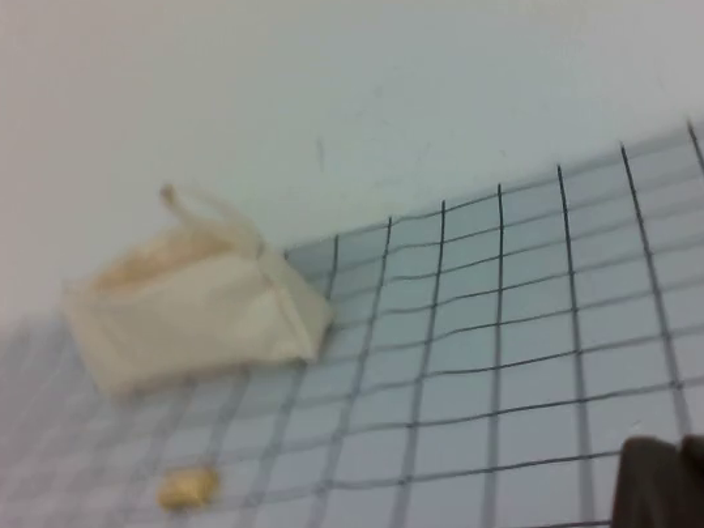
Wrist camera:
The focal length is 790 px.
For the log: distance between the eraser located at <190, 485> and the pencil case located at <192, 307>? about 12 centimetres
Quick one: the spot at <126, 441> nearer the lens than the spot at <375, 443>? no
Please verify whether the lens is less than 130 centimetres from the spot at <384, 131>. yes
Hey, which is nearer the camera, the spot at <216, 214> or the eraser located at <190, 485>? the eraser located at <190, 485>
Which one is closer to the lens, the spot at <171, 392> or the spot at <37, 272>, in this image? the spot at <171, 392>
